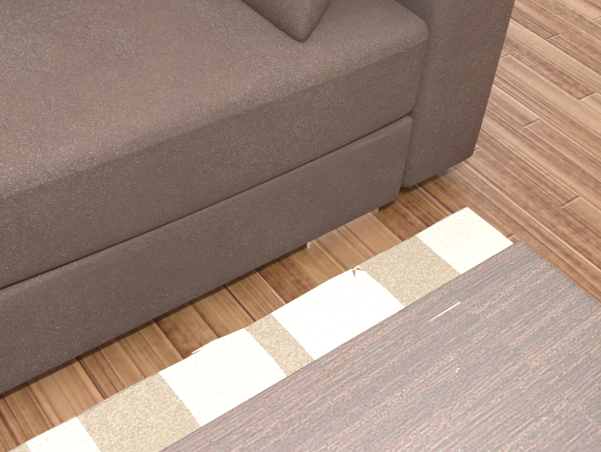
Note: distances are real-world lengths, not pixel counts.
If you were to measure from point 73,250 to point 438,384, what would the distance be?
0.71m

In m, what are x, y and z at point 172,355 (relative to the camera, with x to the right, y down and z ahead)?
(-0.26, 0.26, 1.74)

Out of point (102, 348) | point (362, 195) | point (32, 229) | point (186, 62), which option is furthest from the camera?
point (362, 195)

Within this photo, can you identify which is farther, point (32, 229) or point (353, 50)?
point (353, 50)

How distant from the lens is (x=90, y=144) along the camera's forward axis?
136cm

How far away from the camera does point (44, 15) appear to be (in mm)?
1549

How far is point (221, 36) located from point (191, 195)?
0.98ft

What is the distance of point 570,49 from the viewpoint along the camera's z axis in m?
2.70

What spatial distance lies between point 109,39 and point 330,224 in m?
0.66

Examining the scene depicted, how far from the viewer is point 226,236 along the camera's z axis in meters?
1.71

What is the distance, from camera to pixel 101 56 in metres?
1.48

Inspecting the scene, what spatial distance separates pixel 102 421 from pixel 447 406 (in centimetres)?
82

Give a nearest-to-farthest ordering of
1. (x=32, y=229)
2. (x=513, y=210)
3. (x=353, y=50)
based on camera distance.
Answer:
(x=32, y=229) < (x=353, y=50) < (x=513, y=210)

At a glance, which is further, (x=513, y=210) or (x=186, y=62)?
(x=513, y=210)

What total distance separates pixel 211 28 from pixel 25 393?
78cm

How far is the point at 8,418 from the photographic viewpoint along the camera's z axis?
1.62 metres

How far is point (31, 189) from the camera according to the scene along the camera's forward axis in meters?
1.32

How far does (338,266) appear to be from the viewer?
1943mm

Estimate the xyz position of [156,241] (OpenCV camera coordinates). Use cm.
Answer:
(-27, 3, 159)

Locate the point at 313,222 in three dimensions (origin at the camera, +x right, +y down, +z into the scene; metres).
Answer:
(0.03, -0.01, 1.87)

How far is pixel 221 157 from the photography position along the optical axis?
1.54 meters

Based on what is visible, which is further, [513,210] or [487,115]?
[487,115]

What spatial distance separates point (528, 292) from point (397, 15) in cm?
76
